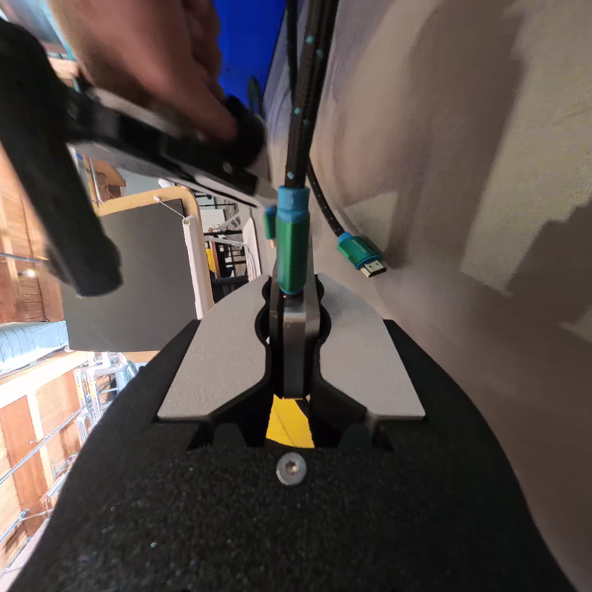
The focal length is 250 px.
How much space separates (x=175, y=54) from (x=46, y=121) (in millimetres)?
66

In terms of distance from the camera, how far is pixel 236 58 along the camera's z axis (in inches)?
10.73

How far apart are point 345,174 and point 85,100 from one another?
154 mm

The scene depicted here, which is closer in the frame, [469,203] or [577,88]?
[577,88]

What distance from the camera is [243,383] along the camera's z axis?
0.230ft

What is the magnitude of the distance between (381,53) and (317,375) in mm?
177

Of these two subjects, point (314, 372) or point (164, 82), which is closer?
point (314, 372)

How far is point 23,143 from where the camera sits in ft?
0.352

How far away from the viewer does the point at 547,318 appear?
8.7 cm

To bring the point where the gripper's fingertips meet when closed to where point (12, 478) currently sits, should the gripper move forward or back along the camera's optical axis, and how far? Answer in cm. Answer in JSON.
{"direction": "forward", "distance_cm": 299.4}

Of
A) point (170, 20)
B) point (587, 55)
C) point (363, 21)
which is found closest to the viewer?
point (587, 55)

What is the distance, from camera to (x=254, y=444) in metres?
0.096

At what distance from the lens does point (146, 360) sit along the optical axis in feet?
1.721

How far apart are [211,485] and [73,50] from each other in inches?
7.89

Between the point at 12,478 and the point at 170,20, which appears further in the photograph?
the point at 12,478

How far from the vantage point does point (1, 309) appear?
308.9cm

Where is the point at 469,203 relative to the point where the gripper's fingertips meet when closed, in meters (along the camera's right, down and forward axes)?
(0.076, -0.030, -0.037)

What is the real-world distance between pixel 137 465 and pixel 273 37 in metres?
0.376

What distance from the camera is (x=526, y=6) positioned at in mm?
80

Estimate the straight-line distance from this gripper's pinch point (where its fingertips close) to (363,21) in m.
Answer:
0.159

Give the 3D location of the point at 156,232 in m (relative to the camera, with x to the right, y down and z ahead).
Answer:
(-0.269, -0.123, 0.480)

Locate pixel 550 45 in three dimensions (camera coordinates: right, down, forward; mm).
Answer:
(79, -77, 77)

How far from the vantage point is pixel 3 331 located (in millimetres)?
2282

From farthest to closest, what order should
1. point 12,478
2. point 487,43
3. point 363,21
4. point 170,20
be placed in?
point 12,478 → point 363,21 → point 170,20 → point 487,43

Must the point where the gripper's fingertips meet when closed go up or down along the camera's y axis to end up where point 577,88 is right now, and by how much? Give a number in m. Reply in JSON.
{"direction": "up", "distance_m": 0.051}

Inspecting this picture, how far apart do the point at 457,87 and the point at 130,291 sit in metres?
0.590

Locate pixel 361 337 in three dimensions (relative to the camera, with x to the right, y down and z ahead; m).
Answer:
(0.023, 0.014, 0.086)
